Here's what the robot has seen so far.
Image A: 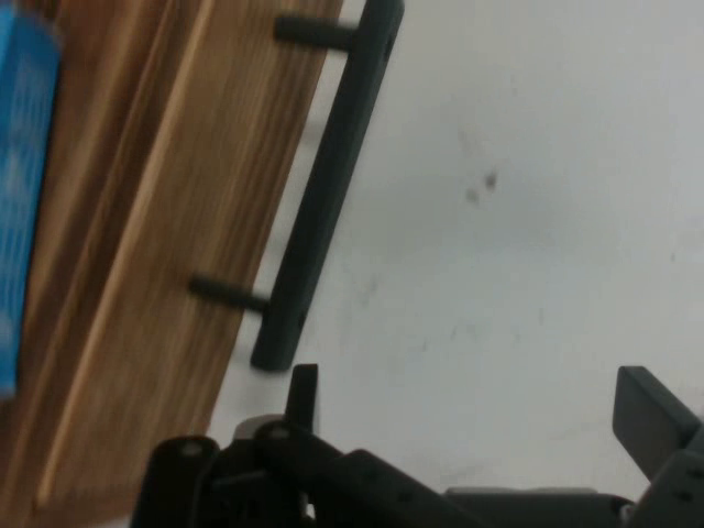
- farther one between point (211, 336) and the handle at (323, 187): point (211, 336)
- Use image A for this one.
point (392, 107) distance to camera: 36.9 cm
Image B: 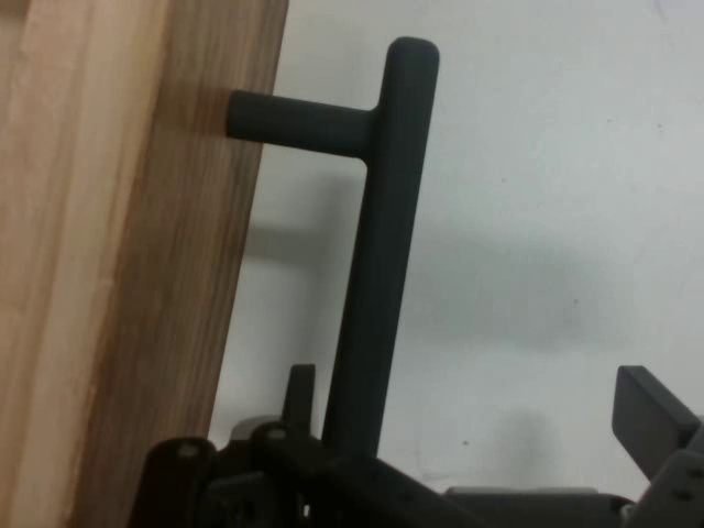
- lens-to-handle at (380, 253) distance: 15.9 cm
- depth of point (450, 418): 24.6 cm
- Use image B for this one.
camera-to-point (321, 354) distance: 25.1 cm
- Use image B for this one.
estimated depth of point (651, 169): 25.3 cm
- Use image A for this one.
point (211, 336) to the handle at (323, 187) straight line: 10.5 cm
